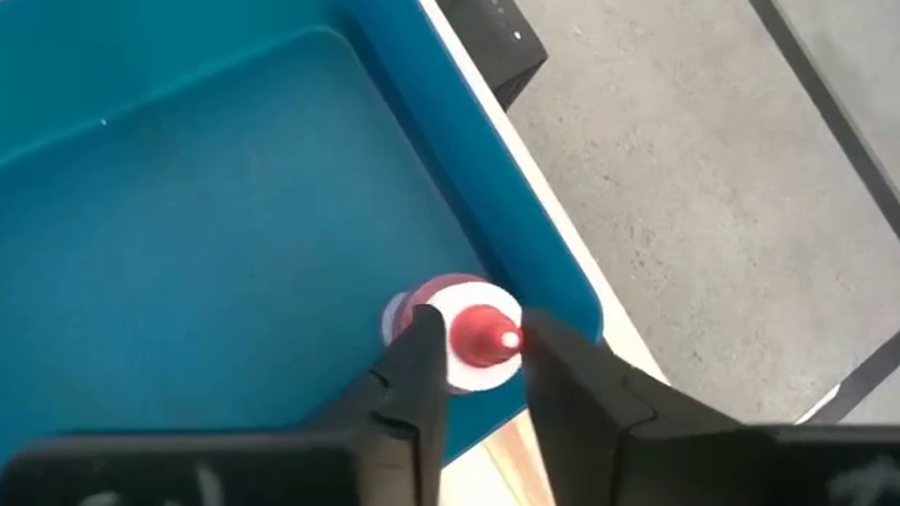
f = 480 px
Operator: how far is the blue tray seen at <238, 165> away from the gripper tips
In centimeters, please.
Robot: about 14.8 centimeters
